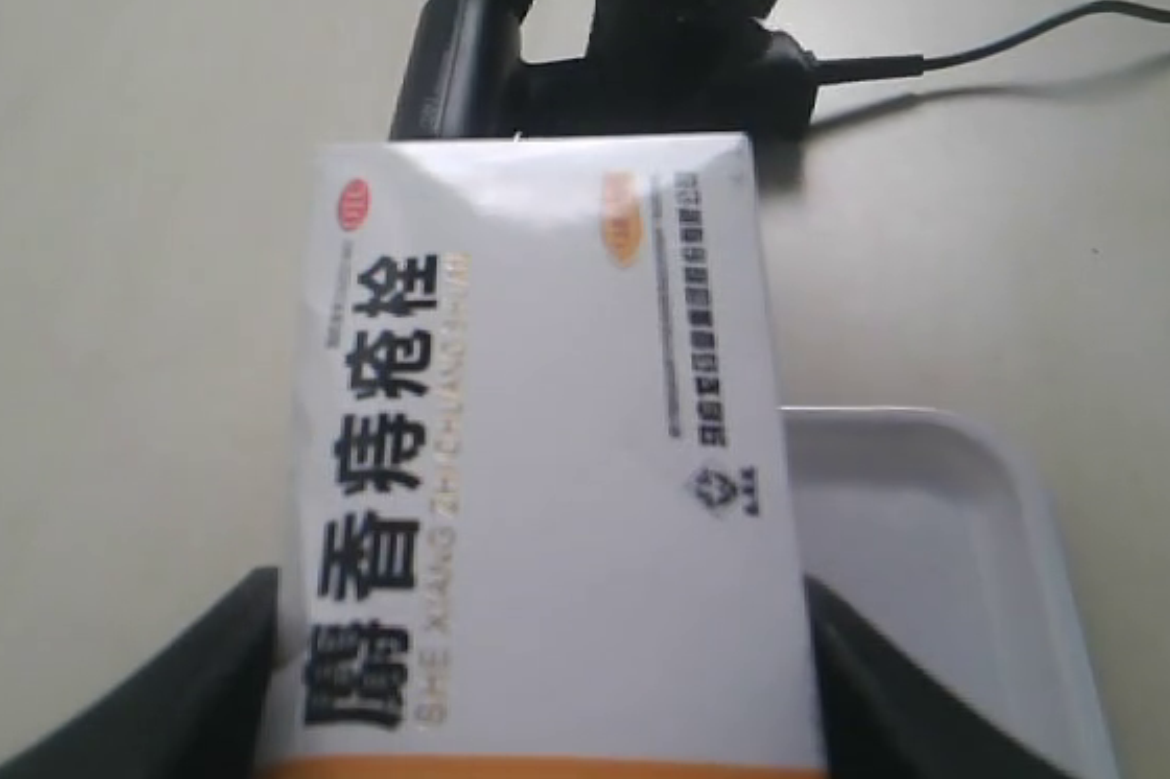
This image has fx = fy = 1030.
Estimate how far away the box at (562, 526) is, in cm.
9.4
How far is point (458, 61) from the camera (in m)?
0.34
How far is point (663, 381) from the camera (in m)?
0.10
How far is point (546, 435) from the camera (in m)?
0.10
